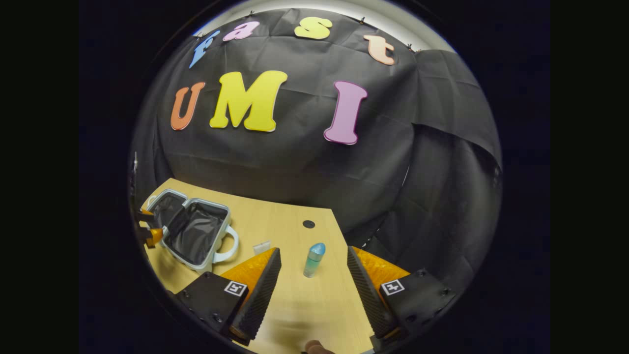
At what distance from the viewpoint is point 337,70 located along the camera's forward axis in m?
0.544

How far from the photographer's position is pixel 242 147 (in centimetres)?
66.2

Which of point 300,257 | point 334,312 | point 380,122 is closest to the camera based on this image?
point 334,312

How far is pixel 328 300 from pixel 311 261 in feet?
0.532

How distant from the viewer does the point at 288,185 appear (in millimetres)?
780

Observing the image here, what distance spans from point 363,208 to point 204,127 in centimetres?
100.6

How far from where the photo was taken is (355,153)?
0.752 meters

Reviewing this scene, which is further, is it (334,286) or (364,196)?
(364,196)

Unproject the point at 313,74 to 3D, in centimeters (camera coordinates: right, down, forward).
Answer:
(0.4, -59.3, 54.2)

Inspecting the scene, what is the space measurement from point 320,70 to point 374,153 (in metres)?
0.552

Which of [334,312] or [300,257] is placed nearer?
[334,312]

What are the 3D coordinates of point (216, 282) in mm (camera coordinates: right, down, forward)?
(-56, 61, 68)

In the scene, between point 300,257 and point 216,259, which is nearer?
point 216,259

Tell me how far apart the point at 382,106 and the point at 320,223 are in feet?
2.401

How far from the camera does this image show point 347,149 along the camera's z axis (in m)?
0.733

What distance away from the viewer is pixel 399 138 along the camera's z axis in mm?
775

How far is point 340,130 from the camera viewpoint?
0.670 meters

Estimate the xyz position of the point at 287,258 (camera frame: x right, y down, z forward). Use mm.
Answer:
(-84, 253, 497)

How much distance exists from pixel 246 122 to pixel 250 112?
53 mm

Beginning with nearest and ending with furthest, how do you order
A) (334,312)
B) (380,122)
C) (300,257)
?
(334,312) → (300,257) → (380,122)

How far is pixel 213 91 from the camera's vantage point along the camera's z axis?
20.83 inches

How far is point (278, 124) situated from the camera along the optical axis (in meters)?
0.629

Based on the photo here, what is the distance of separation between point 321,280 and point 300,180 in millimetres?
515
